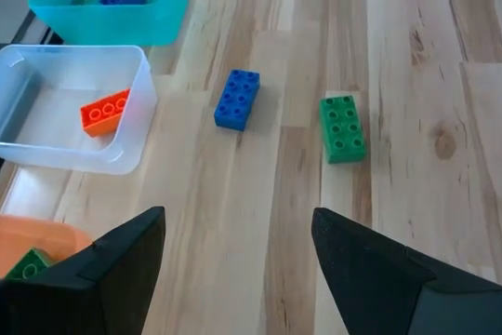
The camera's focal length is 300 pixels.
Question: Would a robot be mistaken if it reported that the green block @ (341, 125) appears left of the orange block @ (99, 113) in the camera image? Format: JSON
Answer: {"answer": "yes"}

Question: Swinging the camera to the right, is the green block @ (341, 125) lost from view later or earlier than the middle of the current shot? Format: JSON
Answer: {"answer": "later"}

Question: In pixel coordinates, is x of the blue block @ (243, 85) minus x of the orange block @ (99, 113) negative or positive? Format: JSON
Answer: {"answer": "positive"}

